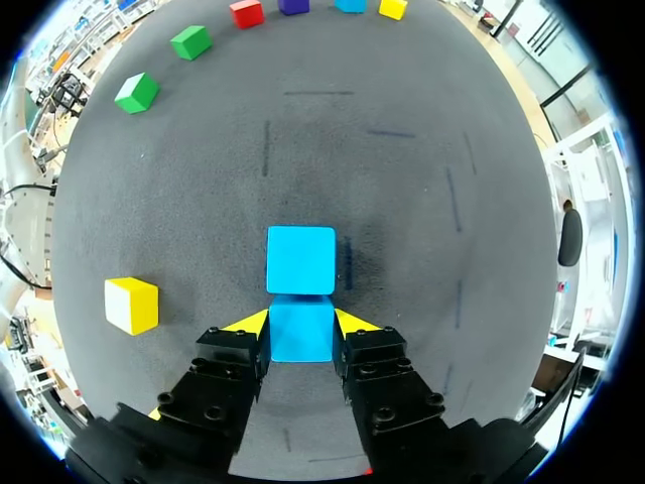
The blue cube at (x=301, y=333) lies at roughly 8.7 centimeters from the camera.
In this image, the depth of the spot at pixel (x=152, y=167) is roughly 12.7 centimeters.
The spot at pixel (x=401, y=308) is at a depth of 11.7 centimeters.
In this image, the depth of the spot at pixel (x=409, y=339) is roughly 11.5 centimeters.
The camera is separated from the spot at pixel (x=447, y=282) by 11.8 centimeters.
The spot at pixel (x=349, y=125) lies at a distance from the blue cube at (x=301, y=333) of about 12.8 centimeters.
